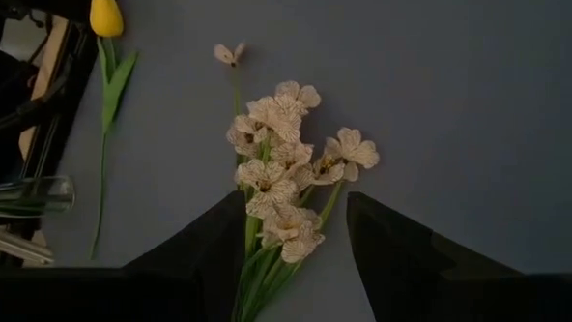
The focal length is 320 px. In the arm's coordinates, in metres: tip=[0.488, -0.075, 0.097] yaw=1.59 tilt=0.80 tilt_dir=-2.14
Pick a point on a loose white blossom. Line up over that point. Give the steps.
Loose white blossom: pixel (228, 54)
Spot straight below the gripper: (396, 187)
Gap right in the image ≈ -0.118 m
Gap up in the image ≈ 0.099 m
Image right, in the arm's axes = (cos(yaw), sin(yaw)) = (cos(1.59), sin(1.59)) = (-0.019, 1.000)
Image up, in the arm's axes = (-sin(yaw), cos(yaw)) = (-1.000, -0.019)
Move = gap right × image right + gap up × image up = -0.118 × (-0.019, 1.000) + 0.099 × (-1.000, -0.019) = (-0.097, -0.120) m
Target = tip + move = (0.488, -0.075) + (-0.097, -0.120) = (0.391, -0.195) m
Length of the move = √((-0.097)² + (-0.120)²) = 0.154 m
Lined up before the move (within 0.02 m)? 0.154 ≥ 0.02, so no
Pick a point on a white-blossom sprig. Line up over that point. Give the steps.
White-blossom sprig: pixel (285, 178)
Spot straight below the gripper: (396, 187)
Gap right in the image ≈ -0.053 m
Gap up in the image ≈ 0.005 m
Image right, in the arm's axes = (cos(yaw), sin(yaw)) = (cos(1.59), sin(1.59)) = (-0.019, 1.000)
Image up, in the arm's axes = (-sin(yaw), cos(yaw)) = (-1.000, -0.019)
Move = gap right × image right + gap up × image up = -0.053 × (-0.019, 1.000) + 0.005 × (-1.000, -0.019) = (-0.004, -0.053) m
Target = tip + move = (0.488, -0.075) + (-0.004, -0.053) = (0.484, -0.128) m
Length of the move = √((-0.004)² + (-0.053)²) = 0.053 m
Lined up before the move (within 0.02 m)? 0.053 ≥ 0.02, so no
